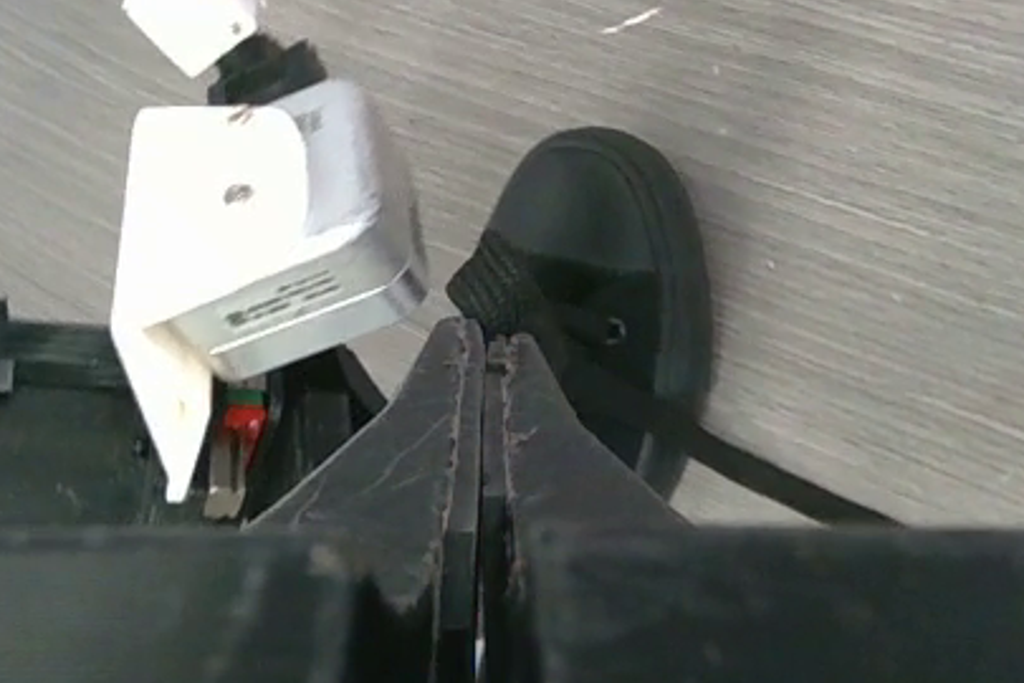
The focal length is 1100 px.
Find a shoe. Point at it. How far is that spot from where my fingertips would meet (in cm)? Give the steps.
Where the fingertips would meet: pixel (484, 355), depth ≈ 14.9 cm
Shoe: pixel (585, 271), depth ≈ 37.2 cm
Forward = object depth − fingertip depth = 37.2 − 14.9 = 22.3 cm
Right of the fingertips ≈ 3.0 cm
Down from the fingertips ≈ -0.3 cm
Distance = √(forward² + right² + down²) = √(22.3² + 3.0² + (-0.3)²) = 22.5 cm
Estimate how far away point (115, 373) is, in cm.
21.8
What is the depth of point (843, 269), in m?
0.38
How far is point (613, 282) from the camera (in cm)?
36.9
